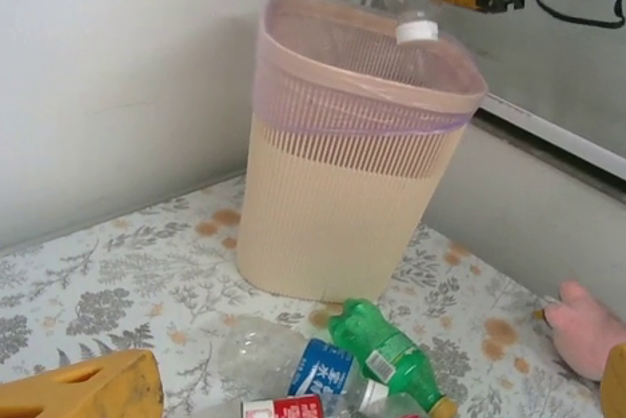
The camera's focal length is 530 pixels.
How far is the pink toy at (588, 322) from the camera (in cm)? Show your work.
Physical size ≈ 8.1 cm
Opposite edges: (559, 353), (605, 306)
Size in the image = √((605 - 559)² + (353 - 306)²) = 66 px
Depth = focal length · physical size / size in the image = 530 · 8.1 / 66 = 65.0 cm
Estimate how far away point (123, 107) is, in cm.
65.3
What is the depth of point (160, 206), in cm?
71.0
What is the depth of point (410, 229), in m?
0.622
